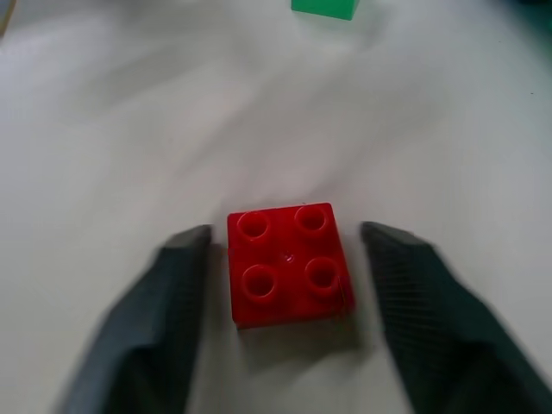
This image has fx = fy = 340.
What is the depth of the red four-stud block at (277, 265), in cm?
9.2
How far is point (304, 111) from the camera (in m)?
0.15
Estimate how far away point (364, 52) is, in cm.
16.5
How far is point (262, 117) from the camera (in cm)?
14.5
